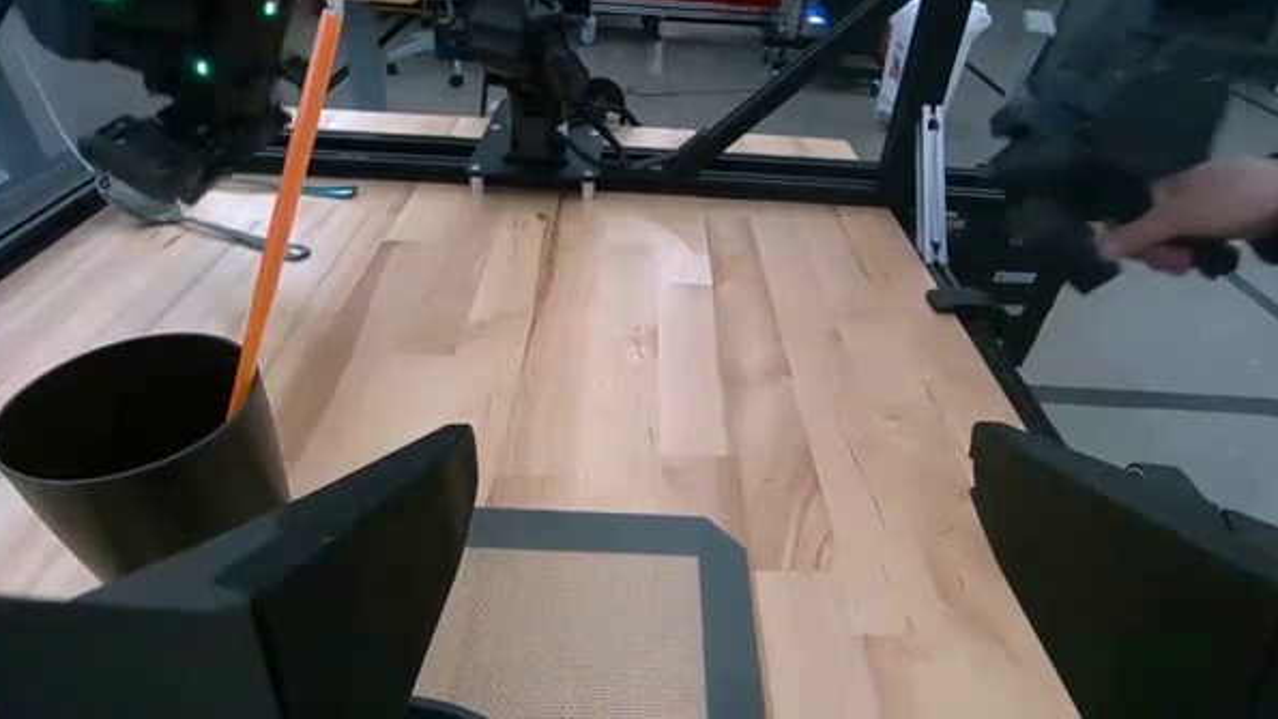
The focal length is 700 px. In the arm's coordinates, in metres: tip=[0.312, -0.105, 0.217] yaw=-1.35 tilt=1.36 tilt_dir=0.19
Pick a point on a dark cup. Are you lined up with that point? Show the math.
Dark cup: at (67, 438)
Spot straight below the gripper: below the image
Gap right in the image ≈ -0.220 m
Gap up in the image ≈ 0.113 m
Image right, in the arm's axes = (cos(yaw), sin(yaw)) = (cos(-1.35), sin(-1.35)) = (0.219, -0.976)
Image up, in the arm's axes = (-sin(yaw), cos(yaw)) = (0.976, 0.219)
Move = gap right · image right + gap up · image up = -0.220 · (0.219, -0.976) + 0.113 · (0.976, 0.219) = (0.062, 0.239) m
Goal = tip + move = (0.312, -0.105) + (0.062, 0.239) = (0.374, 0.134) m
Distance to move = √(0.062² + 0.239²) = 0.247 m
Lined up (within 0.02 m)? 0.247 ≥ 0.02, so no
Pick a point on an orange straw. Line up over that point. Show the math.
Orange straw: at (329, 28)
Spot straight below the gripper: below the image
Gap right in the image ≈ -0.112 m
Gap up in the image ≈ 0.135 m
Image right, in the arm's axes = (cos(yaw), sin(yaw)) = (cos(-1.35), sin(-1.35)) = (0.219, -0.976)
Image up, in the arm's axes = (-sin(yaw), cos(yaw)) = (0.976, 0.219)
Move = gap right · image right + gap up · image up = -0.112 · (0.219, -0.976) + 0.135 · (0.976, 0.219) = (0.107, 0.139) m
Goal = tip + move = (0.312, -0.105) + (0.107, 0.139) = (0.419, 0.034) m
Distance to move = √(0.107² + 0.139²) = 0.175 m
Already lined up (within 0.02 m)? 0.175 ≥ 0.02, so no
